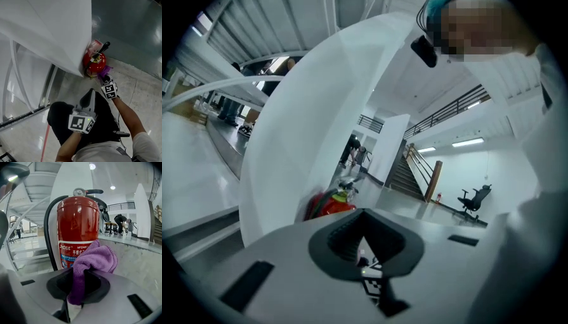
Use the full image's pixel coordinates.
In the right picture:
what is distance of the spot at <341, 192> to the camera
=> 0.232 meters
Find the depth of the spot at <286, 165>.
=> 0.158 meters
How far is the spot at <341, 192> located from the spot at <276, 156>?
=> 0.169 meters
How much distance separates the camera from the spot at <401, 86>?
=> 4.285 meters
